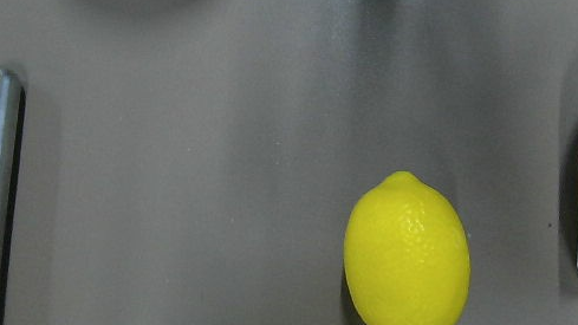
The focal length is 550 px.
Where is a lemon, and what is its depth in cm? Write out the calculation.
Pixel: (404, 244)
Opposite edges: (350, 218), (463, 306)
Apparent size = √((463 − 350)² + (306 − 218)²) = 143 px
Actual size ≈ 7.0 cm
Distance from the camera = focal length × actual size ÷ apparent size = 550 × 7.0 ÷ 143 = 26.9 cm
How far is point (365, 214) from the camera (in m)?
0.277
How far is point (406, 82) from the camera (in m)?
0.337
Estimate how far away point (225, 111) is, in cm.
34.4
